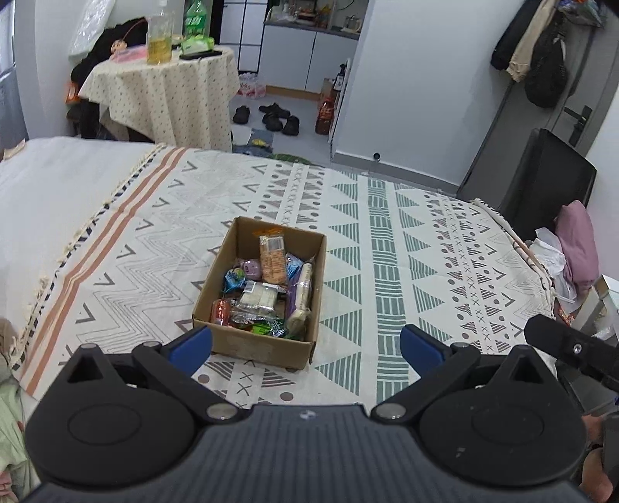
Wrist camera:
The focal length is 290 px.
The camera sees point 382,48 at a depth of 47 inches.
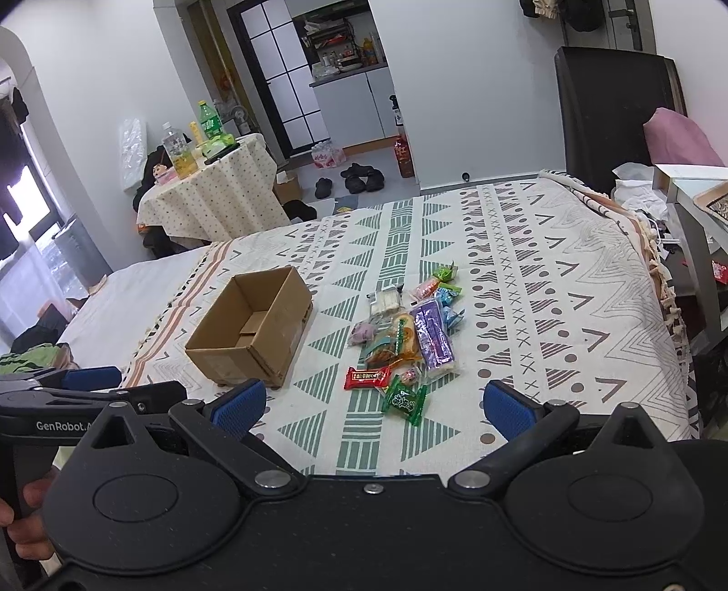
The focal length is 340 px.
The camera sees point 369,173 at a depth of 83 inches.
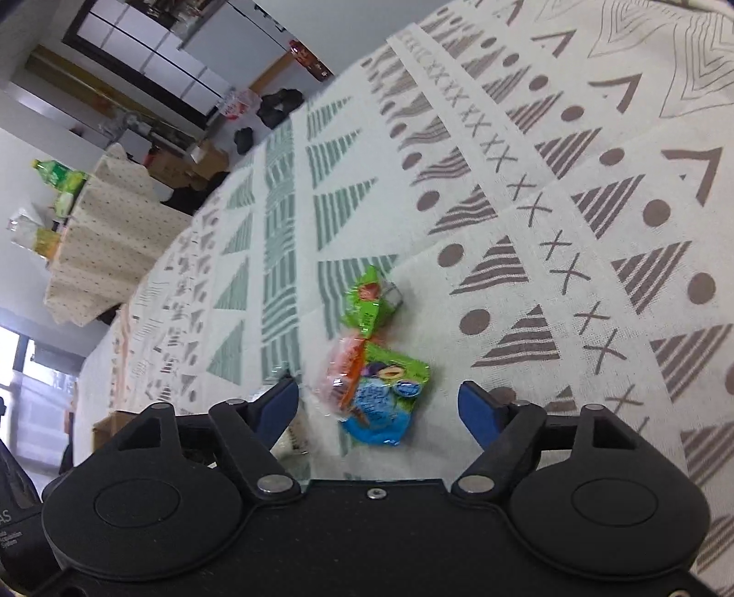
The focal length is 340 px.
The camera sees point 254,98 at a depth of 79 inches.
